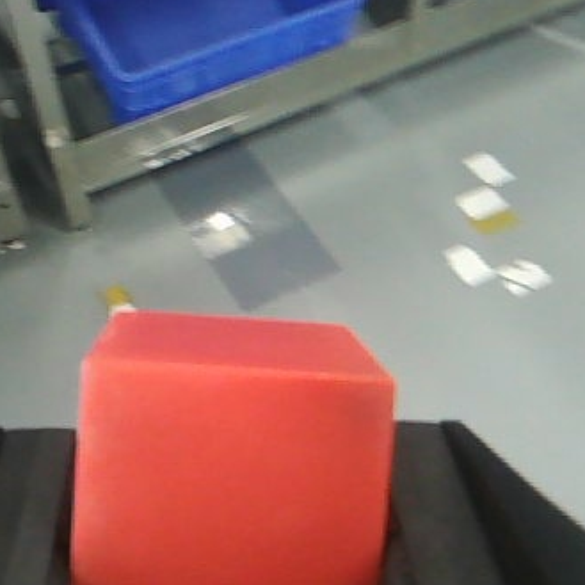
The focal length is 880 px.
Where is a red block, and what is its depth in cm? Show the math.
Position in the image: (239, 436)
Edge pixels: (77, 483), (386, 501)
Apparent span = √((386 - 77)² + (501 - 483)²) = 310 px
True span ≈ 3.4 cm
Depth = focal length · true span / apparent span = 880 · 3.4 / 310 = 9.7 cm
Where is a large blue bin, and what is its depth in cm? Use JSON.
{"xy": [191, 9], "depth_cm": 145.1}
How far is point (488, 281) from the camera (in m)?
1.260
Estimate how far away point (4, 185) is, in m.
1.495
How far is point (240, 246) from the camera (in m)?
1.326
